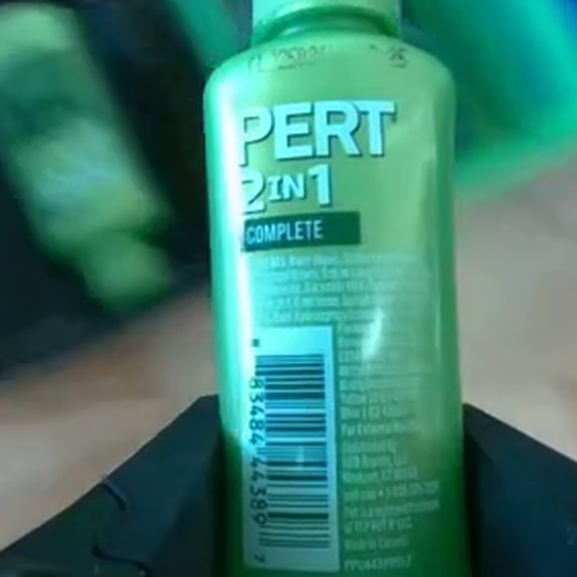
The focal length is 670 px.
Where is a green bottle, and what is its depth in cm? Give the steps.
Position in the image: (333, 99)
Edges: (213, 284), (455, 276)
Apparent size = √((455 − 213)² + (284 − 276)²) = 242 px
Physical size ≈ 3.3 cm
Distance = focal length × physical size / apparent size = 670 × 3.3 / 242 = 9.1 cm
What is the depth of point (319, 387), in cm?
8.4
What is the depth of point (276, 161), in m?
0.09
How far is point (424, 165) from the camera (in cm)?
8.8
